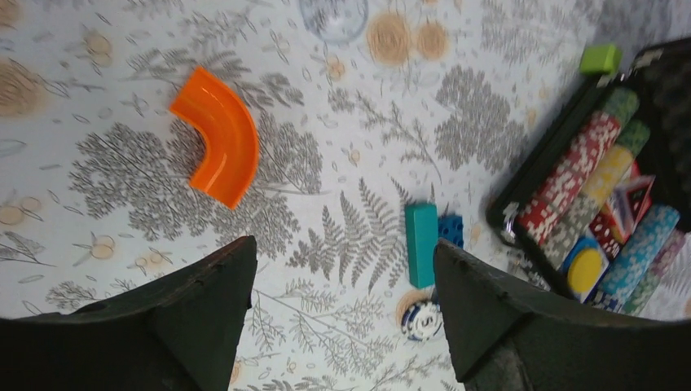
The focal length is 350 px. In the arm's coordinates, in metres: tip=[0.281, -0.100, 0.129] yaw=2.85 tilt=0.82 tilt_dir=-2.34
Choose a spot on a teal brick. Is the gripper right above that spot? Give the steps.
Teal brick: at (420, 212)
Spot straight below the gripper: (271, 199)
Error right in the picture ≈ 0.123 m
Error up in the picture ≈ -0.017 m
Picture right, in the arm's axes = (cos(yaw), sin(yaw)) = (cos(2.85), sin(2.85)) = (-0.958, 0.287)
Picture up, in the arm's axes = (-sin(yaw), cos(yaw)) = (-0.287, -0.958)
Move = error right × picture right + error up × picture up = 0.123 × (-0.958, 0.287) + (-0.017) × (-0.287, -0.958) = (-0.113, 0.052) m
Goal = tip + move = (0.281, -0.100) + (-0.113, 0.052) = (0.168, -0.048) m
Length of the move = √((-0.113)² + 0.052²) = 0.124 m
Lined up (within 0.02 m)? 0.124 ≥ 0.02, so no
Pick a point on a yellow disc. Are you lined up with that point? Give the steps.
Yellow disc: at (586, 265)
Spot straight below the gripper: (271, 199)
Error right in the picture ≈ 0.327 m
Error up in the picture ≈ -0.089 m
Picture right, in the arm's axes = (cos(yaw), sin(yaw)) = (cos(2.85), sin(2.85)) = (-0.958, 0.287)
Picture up, in the arm's axes = (-sin(yaw), cos(yaw)) = (-0.287, -0.958)
Move = error right × picture right + error up × picture up = 0.327 × (-0.958, 0.287) + (-0.089) × (-0.287, -0.958) = (-0.288, 0.179) m
Goal = tip + move = (0.281, -0.100) + (-0.288, 0.179) = (-0.007, 0.079) m
Length of the move = √((-0.288)² + 0.179²) = 0.339 m
Lined up (within 0.02 m)? 0.339 ≥ 0.02, so no
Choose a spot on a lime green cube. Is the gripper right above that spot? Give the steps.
Lime green cube: at (600, 59)
Spot straight below the gripper: (271, 199)
Error right in the picture ≈ 0.335 m
Error up in the picture ≈ 0.126 m
Picture right, in the arm's axes = (cos(yaw), sin(yaw)) = (cos(2.85), sin(2.85)) = (-0.958, 0.287)
Picture up, in the arm's axes = (-sin(yaw), cos(yaw)) = (-0.287, -0.958)
Move = error right × picture right + error up × picture up = 0.335 × (-0.958, 0.287) + 0.126 × (-0.287, -0.958) = (-0.357, -0.025) m
Goal = tip + move = (0.281, -0.100) + (-0.357, -0.025) = (-0.076, -0.125) m
Length of the move = √((-0.357)² + (-0.025)²) = 0.358 m
Lined up (within 0.02 m)? 0.358 ≥ 0.02, so no
